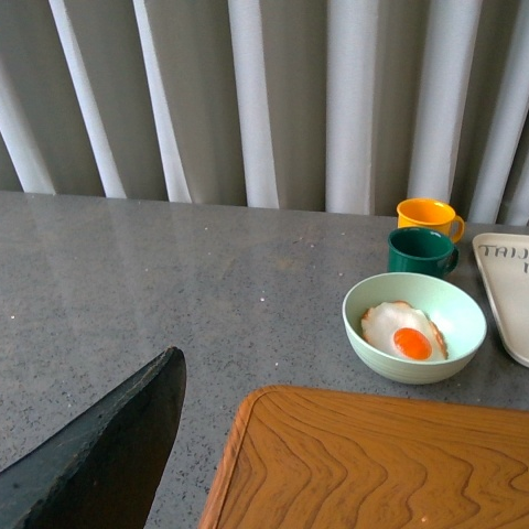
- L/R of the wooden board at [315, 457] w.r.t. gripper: Left.
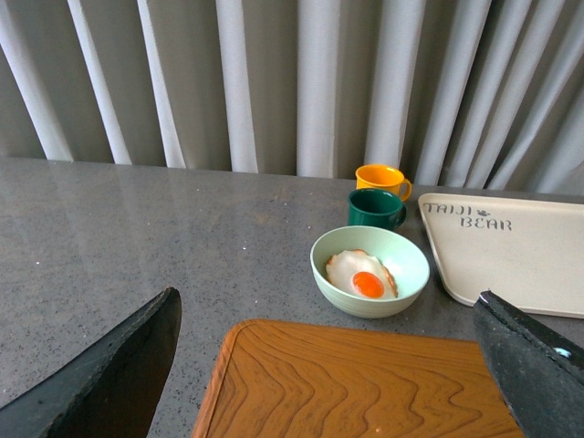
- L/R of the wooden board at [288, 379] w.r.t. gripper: Left.
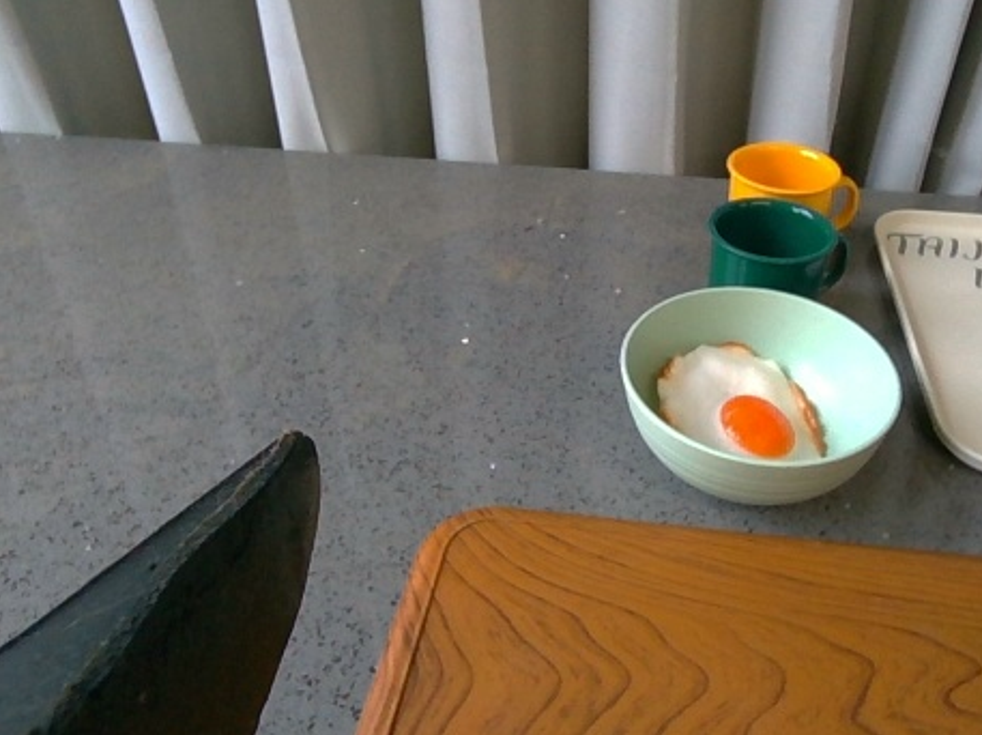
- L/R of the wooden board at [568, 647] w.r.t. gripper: Left.
